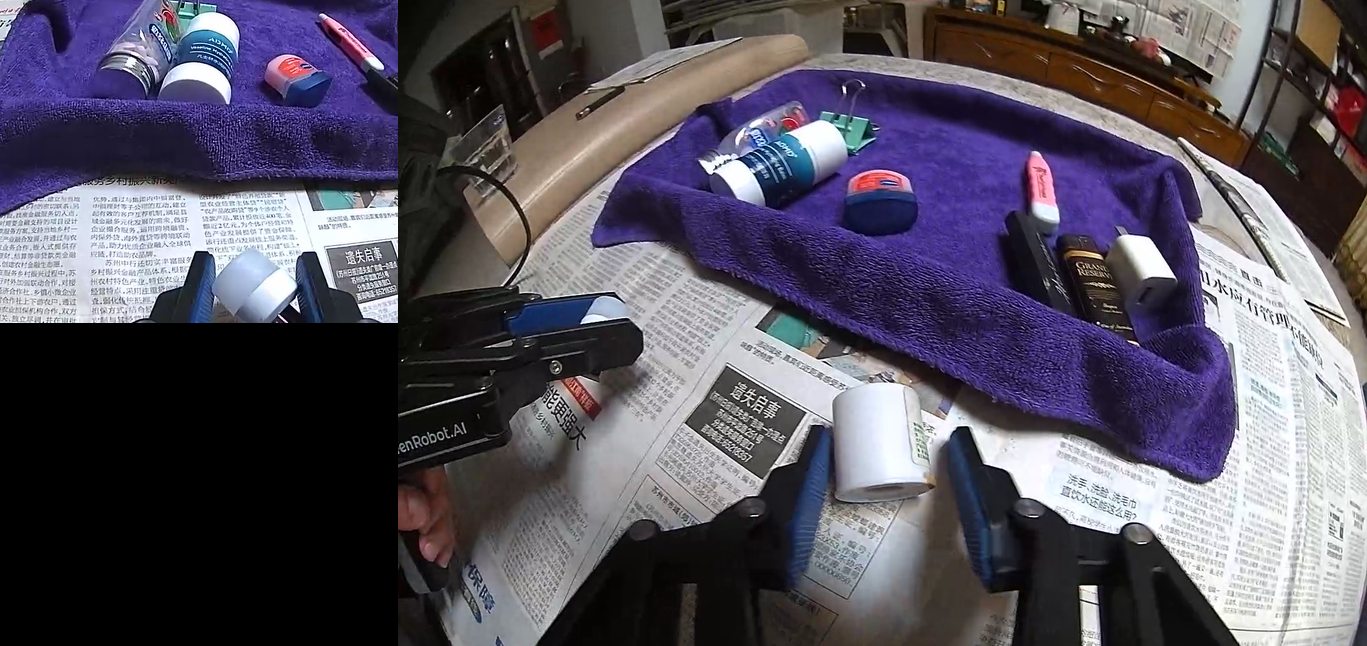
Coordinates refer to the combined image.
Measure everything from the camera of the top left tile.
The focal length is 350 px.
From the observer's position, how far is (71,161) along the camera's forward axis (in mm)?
151

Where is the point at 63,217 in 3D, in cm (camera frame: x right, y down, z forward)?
(-6.0, 2.4, 14.6)

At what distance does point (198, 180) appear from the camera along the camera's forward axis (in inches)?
6.62

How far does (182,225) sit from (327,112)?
85 mm

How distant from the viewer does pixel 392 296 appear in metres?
0.139

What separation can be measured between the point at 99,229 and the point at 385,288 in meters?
0.134

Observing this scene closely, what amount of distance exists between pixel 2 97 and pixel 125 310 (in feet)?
0.345

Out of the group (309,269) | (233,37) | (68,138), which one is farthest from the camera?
(233,37)

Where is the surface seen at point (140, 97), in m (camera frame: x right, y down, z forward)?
(-0.030, -0.032, 0.171)

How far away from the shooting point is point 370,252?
154mm

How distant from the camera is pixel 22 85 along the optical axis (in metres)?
0.150

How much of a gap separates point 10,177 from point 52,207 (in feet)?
0.078

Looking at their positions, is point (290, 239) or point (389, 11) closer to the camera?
point (290, 239)

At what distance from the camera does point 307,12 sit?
0.309 metres

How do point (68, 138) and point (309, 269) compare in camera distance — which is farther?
point (68, 138)

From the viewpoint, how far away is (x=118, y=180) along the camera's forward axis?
163mm

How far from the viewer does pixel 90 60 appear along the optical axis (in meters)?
0.212
